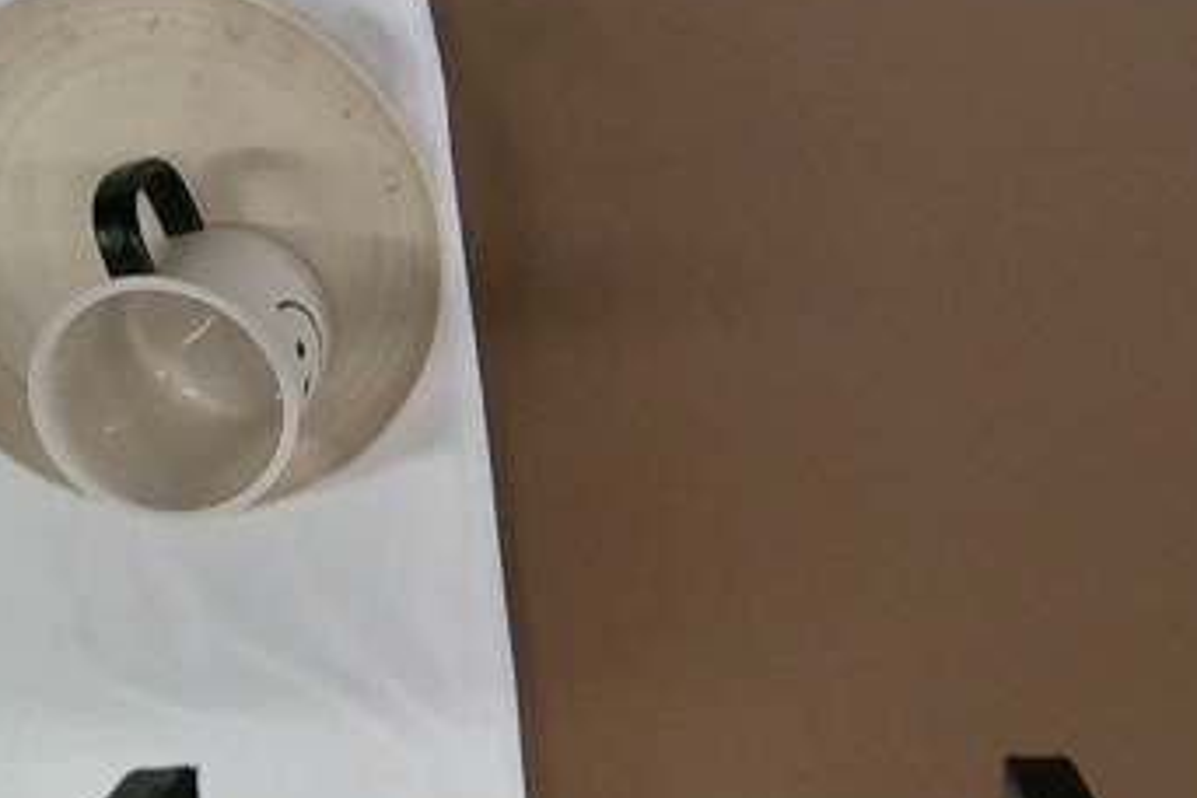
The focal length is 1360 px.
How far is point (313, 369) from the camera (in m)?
0.529
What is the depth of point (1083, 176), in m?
0.560
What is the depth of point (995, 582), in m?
0.615
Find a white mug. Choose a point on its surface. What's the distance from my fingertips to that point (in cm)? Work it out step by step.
Where the fingertips would meet: pixel (605, 785), depth: about 16.4 cm
White mug: pixel (169, 383), depth: about 56.8 cm
Ahead = object depth - fingertip depth = 56.8 - 16.4 = 40.4 cm
Right of the fingertips: about -21.0 cm
Down from the fingertips: about -2.2 cm
Total distance = sqrt(ahead^2 + right^2 + down^2) = sqrt(40.4^2 + (-21.0)^2 + (-2.2)^2) = 45.6 cm
